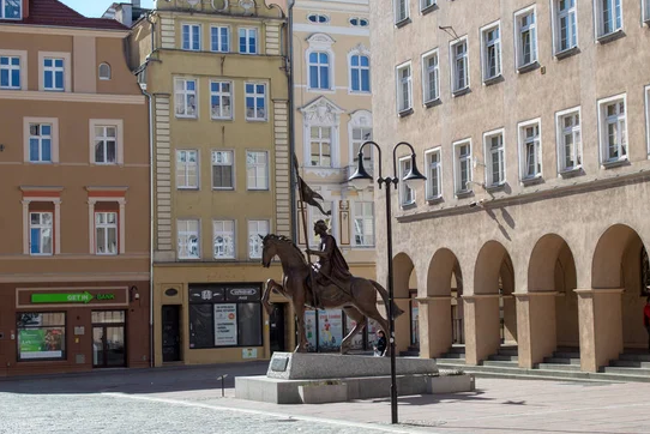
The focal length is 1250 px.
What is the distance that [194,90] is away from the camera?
181 feet

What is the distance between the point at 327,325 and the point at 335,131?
901 centimetres

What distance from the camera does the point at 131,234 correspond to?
52944 millimetres

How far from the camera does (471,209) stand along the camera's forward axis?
38.8 m

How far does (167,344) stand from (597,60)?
26.7 m

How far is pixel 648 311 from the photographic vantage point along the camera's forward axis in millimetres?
34830

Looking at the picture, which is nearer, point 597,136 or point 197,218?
point 597,136

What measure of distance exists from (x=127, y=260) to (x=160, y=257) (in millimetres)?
1439

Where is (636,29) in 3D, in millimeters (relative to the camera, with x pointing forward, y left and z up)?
(31408, -7790, 4698)

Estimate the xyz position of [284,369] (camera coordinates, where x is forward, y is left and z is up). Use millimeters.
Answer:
(27776, 890, -3386)

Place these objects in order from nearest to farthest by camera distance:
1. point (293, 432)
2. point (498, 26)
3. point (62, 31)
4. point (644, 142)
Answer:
point (293, 432) → point (644, 142) → point (498, 26) → point (62, 31)

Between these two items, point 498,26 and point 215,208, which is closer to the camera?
point 498,26

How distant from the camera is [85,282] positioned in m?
51.7

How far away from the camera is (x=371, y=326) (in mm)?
58363

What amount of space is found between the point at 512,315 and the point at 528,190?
10.3 metres

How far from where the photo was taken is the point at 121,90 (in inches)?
2108

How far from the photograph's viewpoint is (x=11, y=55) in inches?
2038

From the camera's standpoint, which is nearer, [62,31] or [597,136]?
[597,136]

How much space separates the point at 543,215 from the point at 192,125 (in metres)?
23.4

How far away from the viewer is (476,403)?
25.6m

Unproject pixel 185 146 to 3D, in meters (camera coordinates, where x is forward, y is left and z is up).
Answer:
(54.67, 6.09, 3.06)

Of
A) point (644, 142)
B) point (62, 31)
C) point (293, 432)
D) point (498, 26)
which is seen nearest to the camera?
point (293, 432)

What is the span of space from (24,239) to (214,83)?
11010 millimetres
